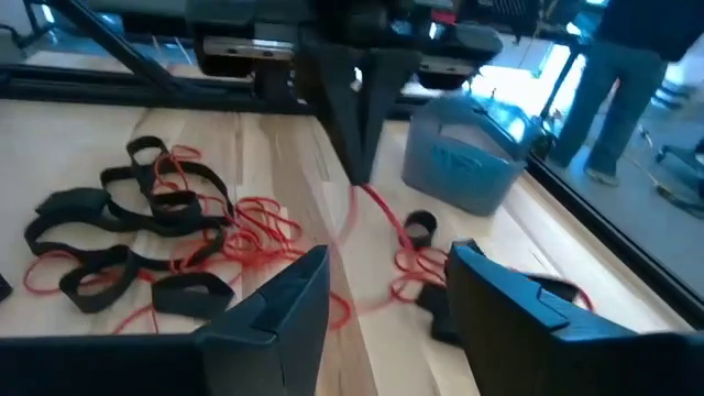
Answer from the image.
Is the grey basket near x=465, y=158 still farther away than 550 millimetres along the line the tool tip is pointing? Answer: No.
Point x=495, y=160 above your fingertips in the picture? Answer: Yes.
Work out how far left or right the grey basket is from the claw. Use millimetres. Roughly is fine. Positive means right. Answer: 107
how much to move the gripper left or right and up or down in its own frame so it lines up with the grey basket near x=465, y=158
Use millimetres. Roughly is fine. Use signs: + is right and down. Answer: 107, 42
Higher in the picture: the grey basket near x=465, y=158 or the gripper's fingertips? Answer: The grey basket near x=465, y=158.
